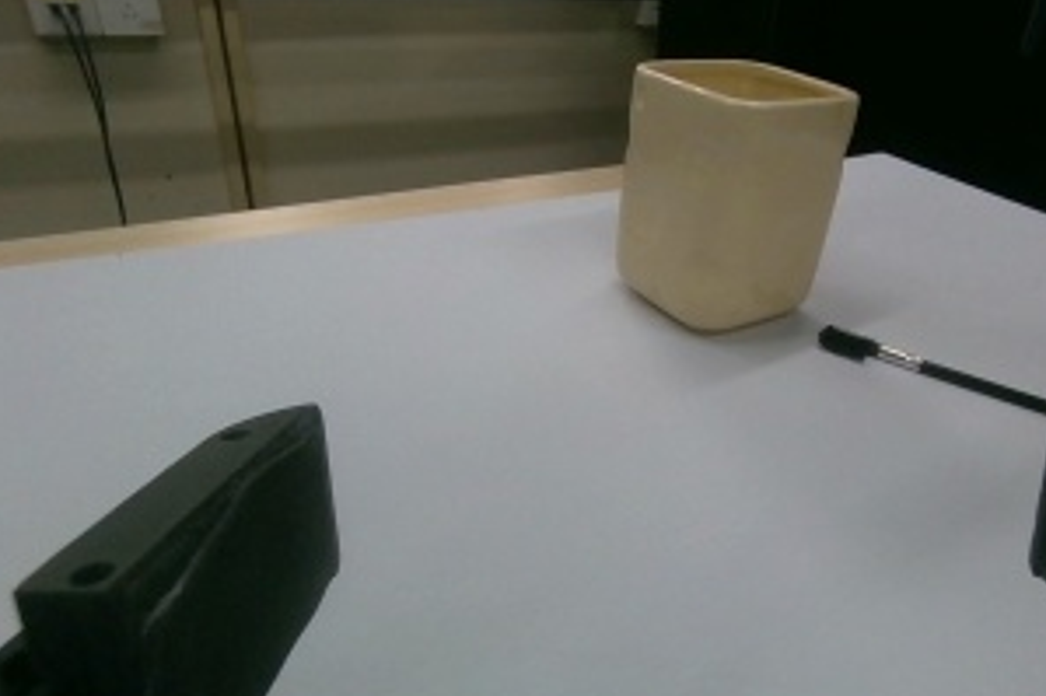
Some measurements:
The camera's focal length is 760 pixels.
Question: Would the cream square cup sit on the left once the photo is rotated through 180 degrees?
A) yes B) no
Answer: A) yes

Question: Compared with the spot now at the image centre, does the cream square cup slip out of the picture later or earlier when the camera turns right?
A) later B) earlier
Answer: A) later

